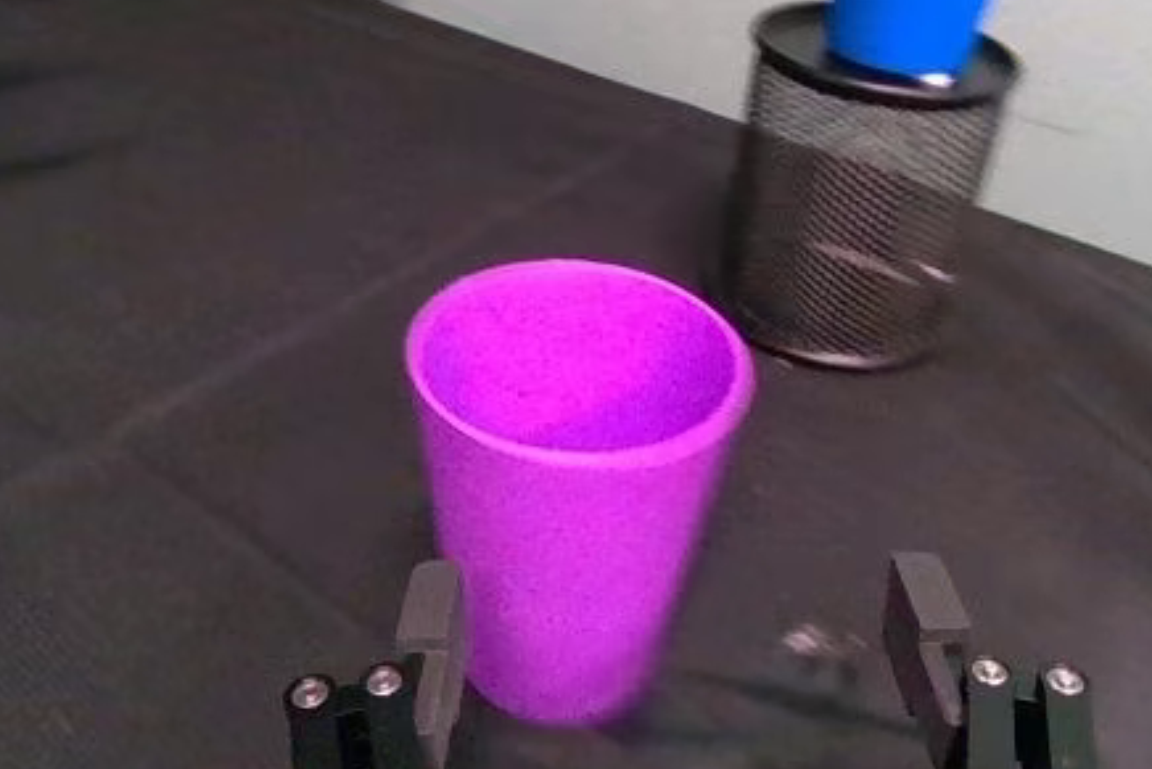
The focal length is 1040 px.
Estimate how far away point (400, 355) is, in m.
0.322
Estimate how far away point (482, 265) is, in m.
0.373
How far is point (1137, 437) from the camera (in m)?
0.320
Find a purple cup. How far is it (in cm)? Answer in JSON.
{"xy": [582, 387], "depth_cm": 23.1}
